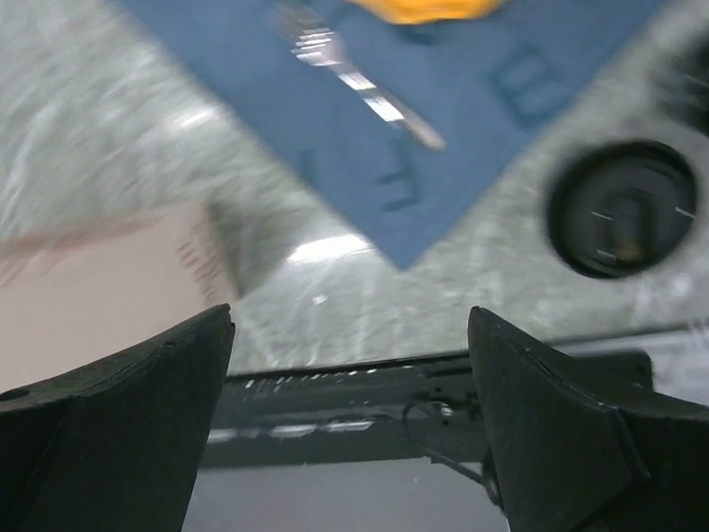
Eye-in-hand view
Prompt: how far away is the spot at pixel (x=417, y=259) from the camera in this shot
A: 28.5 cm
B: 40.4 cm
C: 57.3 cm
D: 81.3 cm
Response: B

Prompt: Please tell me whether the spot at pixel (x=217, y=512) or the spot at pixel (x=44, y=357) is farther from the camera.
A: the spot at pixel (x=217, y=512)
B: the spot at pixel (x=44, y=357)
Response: A

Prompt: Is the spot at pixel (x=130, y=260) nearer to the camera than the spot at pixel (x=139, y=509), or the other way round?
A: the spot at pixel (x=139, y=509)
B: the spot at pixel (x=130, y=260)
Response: A

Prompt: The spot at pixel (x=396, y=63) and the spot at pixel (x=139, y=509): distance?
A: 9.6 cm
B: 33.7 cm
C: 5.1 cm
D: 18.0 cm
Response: B

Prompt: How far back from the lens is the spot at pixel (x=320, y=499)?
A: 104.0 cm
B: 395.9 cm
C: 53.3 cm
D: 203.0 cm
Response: C

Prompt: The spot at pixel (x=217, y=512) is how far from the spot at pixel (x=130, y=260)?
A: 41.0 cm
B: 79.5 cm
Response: A

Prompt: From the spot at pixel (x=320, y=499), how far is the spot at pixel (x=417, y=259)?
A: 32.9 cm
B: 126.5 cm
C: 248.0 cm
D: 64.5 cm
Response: A

